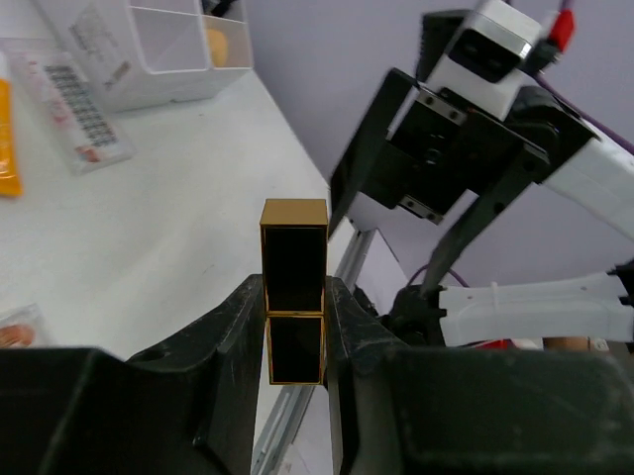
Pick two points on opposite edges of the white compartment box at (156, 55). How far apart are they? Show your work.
Physical span ≈ 20.5 cm
Edges: (73, 55), (252, 55)
Span in the image = 252 - 73 = 179 px
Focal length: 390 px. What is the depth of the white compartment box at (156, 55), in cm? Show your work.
Depth = focal length × physical span / span in the image = 390 × 20.5 / 179 = 44.7 cm
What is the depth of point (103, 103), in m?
0.37
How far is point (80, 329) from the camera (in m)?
0.29
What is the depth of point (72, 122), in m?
0.34
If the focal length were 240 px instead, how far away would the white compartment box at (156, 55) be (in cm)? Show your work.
Depth = focal length × physical span / span in the image = 240 × 20.5 / 179 = 27.5 cm
